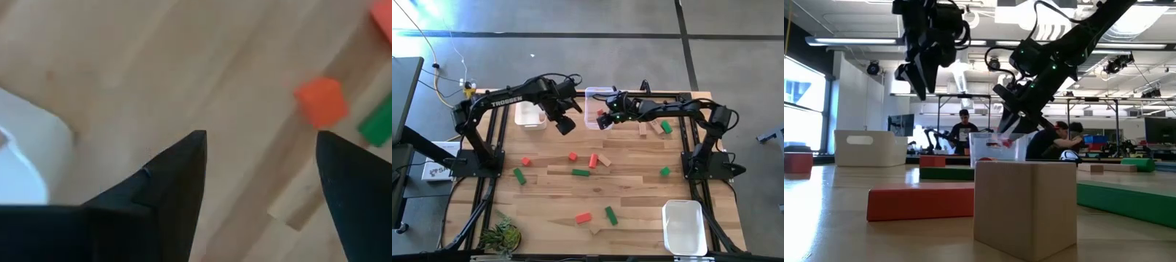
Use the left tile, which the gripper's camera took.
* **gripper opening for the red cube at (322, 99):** 3.7 centimeters
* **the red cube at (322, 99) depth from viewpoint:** 24.5 centimeters
